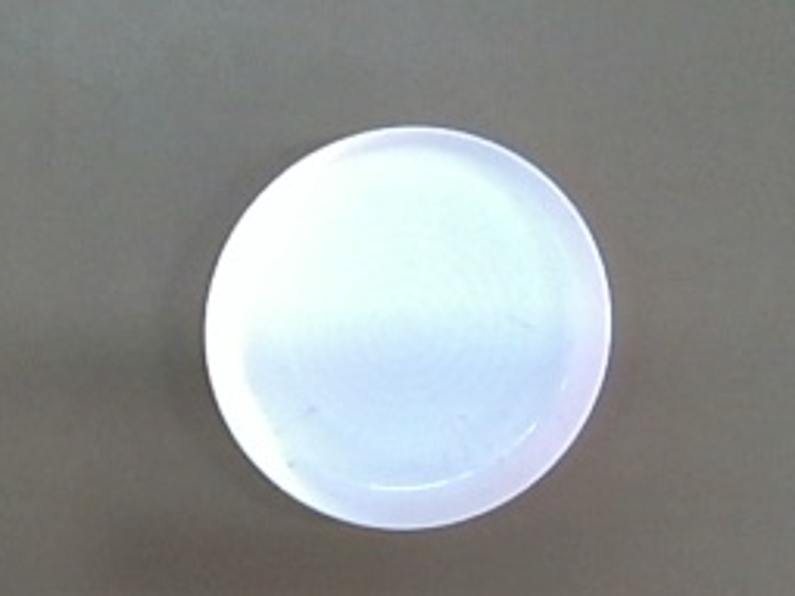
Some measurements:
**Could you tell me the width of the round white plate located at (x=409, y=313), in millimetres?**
Around 183 millimetres

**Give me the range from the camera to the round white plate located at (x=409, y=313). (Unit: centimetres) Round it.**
Around 56 centimetres

